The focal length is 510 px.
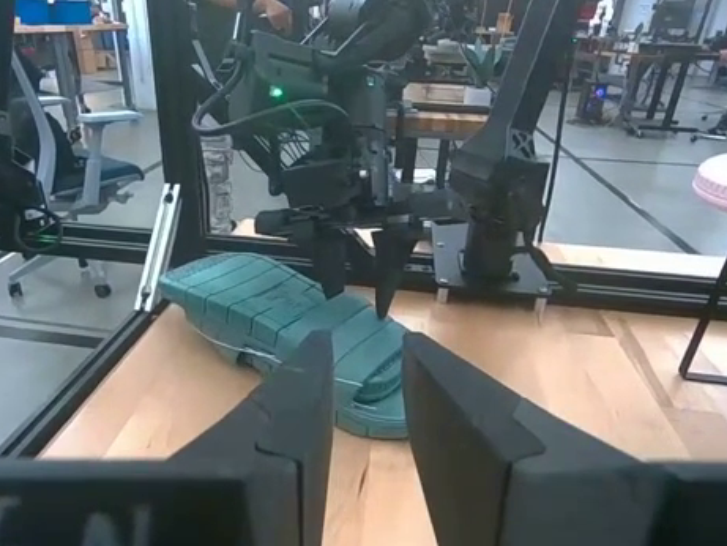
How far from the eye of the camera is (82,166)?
2.12 meters

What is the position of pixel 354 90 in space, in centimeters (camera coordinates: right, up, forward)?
(-0.8, 14.4, 40.6)

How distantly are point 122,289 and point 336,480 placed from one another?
2134 millimetres

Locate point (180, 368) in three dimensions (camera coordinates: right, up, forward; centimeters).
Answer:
(-16.4, -8.5, 44.5)

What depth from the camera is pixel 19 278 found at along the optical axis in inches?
88.38

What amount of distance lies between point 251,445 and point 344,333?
35.4cm

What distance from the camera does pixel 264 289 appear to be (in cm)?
45.5

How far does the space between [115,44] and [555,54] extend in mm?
4878

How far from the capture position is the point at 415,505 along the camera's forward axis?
1.112 feet

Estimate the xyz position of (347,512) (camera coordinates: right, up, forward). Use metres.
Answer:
(-0.011, -0.156, 0.330)

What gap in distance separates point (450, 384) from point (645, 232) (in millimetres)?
3324

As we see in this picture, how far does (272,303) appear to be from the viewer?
43.5 centimetres

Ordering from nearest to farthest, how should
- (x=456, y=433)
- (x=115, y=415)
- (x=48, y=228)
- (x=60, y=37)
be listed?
1. (x=456, y=433)
2. (x=115, y=415)
3. (x=48, y=228)
4. (x=60, y=37)

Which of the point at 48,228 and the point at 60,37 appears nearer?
the point at 48,228

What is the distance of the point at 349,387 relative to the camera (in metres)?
0.38

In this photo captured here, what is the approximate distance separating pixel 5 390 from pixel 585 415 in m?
1.79

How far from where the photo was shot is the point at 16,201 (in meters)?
0.60

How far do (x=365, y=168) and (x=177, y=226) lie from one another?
0.30m

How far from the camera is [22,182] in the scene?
1.940ft

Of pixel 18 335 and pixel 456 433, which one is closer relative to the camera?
pixel 456 433

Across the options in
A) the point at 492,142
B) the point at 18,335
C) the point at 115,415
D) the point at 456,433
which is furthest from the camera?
the point at 18,335

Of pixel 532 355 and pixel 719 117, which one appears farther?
pixel 719 117

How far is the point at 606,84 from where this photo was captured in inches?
190.75
